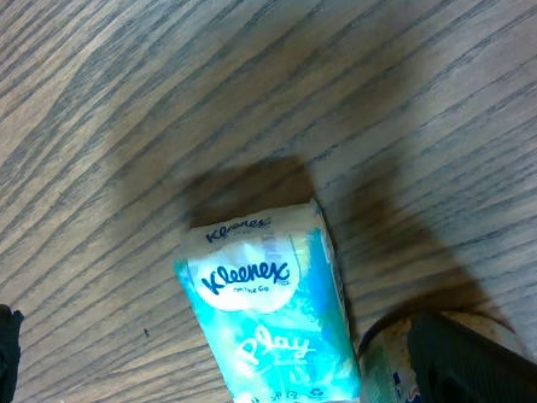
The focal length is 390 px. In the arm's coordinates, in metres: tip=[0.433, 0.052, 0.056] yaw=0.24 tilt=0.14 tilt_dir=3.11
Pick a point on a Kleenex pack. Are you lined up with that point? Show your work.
Kleenex pack: pixel (257, 274)
Going straight down, the gripper lands at: (238, 247)
Offset right in the image ≈ 0.007 m
Offset up in the image ≈ -0.008 m
Image right, in the arm's axes = (cos(yaw), sin(yaw)) = (cos(0.24), sin(0.24)) = (0.971, 0.238)
Image up, in the arm's axes = (-sin(yaw), cos(yaw)) = (-0.238, 0.971)
Move = offset right * image right + offset up * image up = 0.007 * (0.971, 0.238) + (-0.008) * (-0.238, 0.971) = (0.009, -0.006) m
New position = tip + move = (0.433, 0.052) + (0.009, -0.006) = (0.442, 0.046) m
Length of the move = sqrt(0.009^2 + (-0.006)^2) = 0.011 m
Lined up (within 0.02 m)? 0.011 < 0.02, so yes
